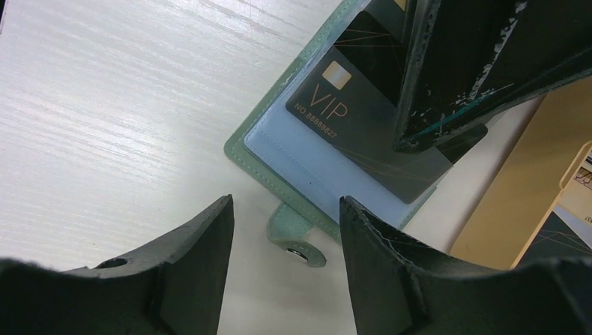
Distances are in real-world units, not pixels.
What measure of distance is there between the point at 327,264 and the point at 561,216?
13.5 cm

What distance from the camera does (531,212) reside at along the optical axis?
6.02 inches

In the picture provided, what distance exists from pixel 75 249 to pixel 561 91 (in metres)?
0.26

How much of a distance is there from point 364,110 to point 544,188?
0.303 ft

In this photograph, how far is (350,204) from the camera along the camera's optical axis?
0.13m

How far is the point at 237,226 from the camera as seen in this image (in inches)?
6.49

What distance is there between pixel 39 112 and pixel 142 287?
0.416 ft

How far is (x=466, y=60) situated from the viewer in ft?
0.34

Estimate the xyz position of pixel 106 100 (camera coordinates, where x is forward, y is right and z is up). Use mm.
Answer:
(143, -86, 30)

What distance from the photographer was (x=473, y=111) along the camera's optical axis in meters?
0.12

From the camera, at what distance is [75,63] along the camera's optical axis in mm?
139

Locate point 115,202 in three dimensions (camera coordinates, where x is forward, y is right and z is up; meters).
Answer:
(0.151, -0.086, -0.017)

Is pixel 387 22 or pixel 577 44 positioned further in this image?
pixel 387 22

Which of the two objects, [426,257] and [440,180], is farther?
[440,180]

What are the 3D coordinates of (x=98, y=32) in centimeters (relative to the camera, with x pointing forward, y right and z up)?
(13.8, -8.6, 5.9)

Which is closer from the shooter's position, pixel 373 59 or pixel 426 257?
pixel 426 257

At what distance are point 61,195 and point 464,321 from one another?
0.17 metres

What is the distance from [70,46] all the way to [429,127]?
155mm

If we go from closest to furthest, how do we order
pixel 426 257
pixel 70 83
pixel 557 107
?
pixel 426 257, pixel 70 83, pixel 557 107

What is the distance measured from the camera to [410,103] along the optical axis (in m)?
0.12

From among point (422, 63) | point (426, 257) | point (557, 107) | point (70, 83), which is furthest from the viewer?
point (557, 107)

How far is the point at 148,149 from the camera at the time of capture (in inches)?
5.92

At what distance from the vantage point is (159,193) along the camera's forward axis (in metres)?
0.15
